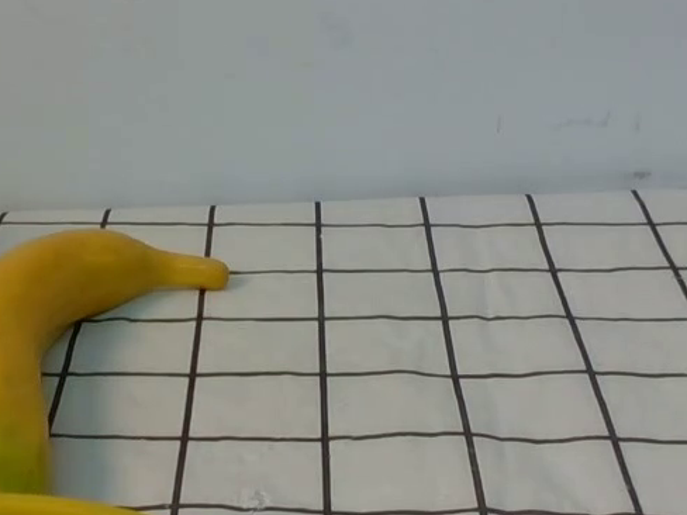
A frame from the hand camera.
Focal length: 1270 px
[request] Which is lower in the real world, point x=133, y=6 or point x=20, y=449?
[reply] point x=20, y=449
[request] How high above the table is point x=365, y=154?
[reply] roughly 0.020 meters
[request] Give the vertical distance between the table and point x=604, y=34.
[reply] roughly 0.073 meters
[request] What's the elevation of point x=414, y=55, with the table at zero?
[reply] roughly 0.066 meters
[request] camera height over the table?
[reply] roughly 0.252 meters
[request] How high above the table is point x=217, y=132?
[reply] roughly 0.031 meters
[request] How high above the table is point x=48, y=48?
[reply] roughly 0.073 meters
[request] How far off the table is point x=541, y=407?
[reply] roughly 0.000 meters
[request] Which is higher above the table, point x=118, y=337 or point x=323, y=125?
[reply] point x=323, y=125
